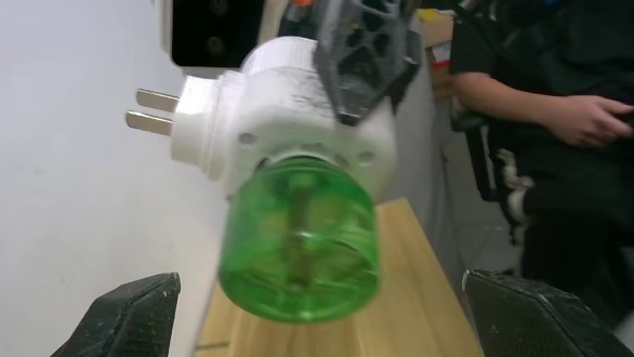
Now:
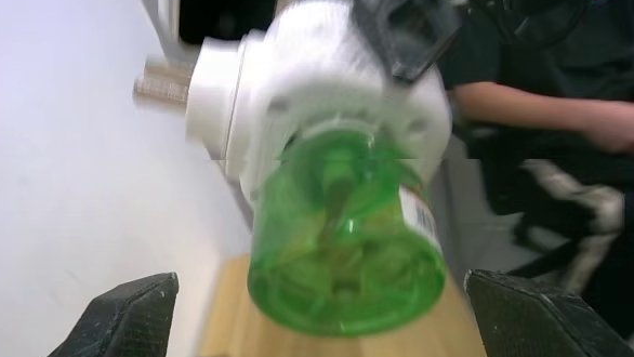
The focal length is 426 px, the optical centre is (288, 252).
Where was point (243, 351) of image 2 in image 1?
[242, 339]
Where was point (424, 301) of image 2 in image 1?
moved
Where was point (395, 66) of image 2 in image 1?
moved
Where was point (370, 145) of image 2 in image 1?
moved
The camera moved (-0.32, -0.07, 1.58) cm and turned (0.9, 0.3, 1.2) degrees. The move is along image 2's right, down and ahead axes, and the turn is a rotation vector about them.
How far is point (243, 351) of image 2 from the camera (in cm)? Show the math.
In image 1: (242, 339)
Lens distortion: small
Without the rotation = (242, 339) rotated by (-0.9, -0.3, -1.2) degrees = (241, 347)
Parallax in y = 347 − 351 = -4 px, too small to triangulate
Depth ≈ 46.7 cm
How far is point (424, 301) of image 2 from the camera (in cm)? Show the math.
In image 1: it moved, so can't triangulate
Depth ≈ 10.8 cm
